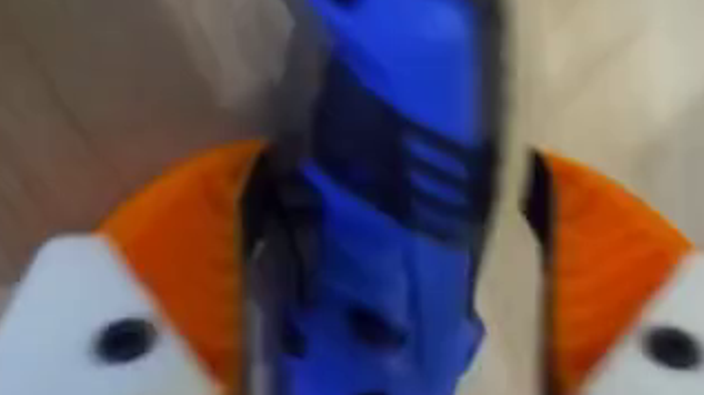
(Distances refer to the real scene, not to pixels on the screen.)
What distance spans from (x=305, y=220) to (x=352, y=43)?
46 mm

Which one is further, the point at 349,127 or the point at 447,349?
the point at 447,349

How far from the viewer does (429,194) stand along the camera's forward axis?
0.187 m

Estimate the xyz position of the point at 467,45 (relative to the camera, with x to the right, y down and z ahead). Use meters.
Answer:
(0.025, -0.033, 0.172)

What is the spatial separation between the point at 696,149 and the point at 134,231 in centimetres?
24.7

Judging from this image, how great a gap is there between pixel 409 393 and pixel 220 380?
102 mm

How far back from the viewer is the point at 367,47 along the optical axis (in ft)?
0.574

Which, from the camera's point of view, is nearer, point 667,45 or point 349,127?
point 349,127

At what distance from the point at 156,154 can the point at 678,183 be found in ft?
0.739

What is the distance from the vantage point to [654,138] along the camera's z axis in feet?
0.980

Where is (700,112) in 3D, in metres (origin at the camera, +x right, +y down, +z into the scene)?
(0.135, -0.033, 0.308)

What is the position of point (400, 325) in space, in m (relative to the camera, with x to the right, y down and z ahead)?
(0.012, 0.031, 0.202)

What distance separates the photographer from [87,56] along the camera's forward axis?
16.4cm

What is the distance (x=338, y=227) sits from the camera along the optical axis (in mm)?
195

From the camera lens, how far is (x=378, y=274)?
0.647 ft

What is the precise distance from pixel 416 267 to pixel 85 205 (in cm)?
7.6

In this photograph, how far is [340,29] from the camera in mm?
175

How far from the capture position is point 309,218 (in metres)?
0.197

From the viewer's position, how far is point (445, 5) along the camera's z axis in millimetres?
169

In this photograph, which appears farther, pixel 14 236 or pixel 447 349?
pixel 447 349

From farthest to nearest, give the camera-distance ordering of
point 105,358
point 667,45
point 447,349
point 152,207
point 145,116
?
point 667,45 > point 447,349 > point 145,116 > point 152,207 > point 105,358

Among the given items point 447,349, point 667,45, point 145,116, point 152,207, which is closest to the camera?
point 152,207

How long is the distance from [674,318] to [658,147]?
19.4 cm
